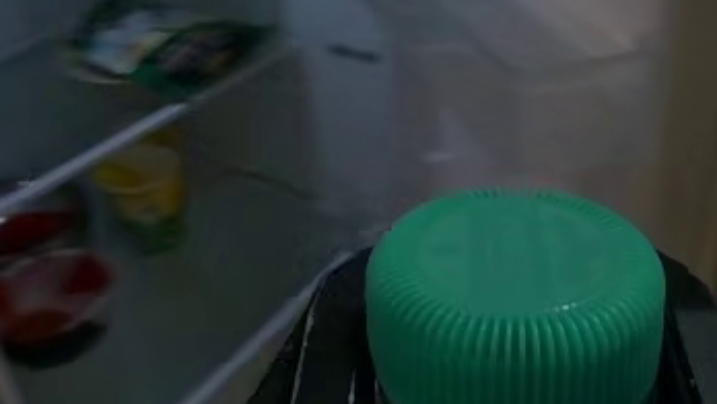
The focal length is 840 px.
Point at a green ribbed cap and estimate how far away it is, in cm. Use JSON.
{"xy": [514, 301], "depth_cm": 6.9}
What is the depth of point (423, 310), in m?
0.069
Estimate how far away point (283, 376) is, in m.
0.080
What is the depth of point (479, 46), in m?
0.430
